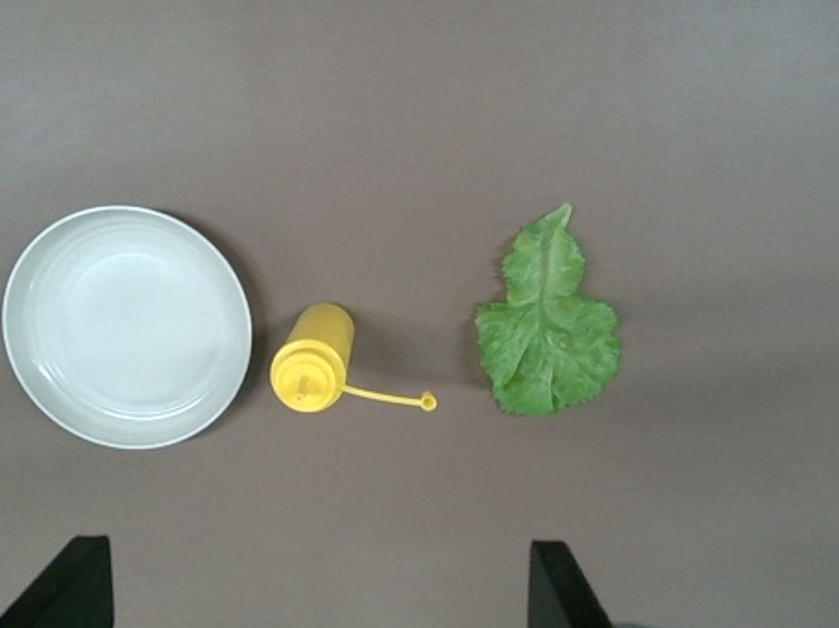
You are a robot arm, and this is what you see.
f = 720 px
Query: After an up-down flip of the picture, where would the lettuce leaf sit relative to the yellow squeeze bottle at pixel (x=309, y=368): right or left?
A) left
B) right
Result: B
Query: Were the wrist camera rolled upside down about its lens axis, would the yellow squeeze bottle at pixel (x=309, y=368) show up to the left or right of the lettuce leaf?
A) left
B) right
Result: B
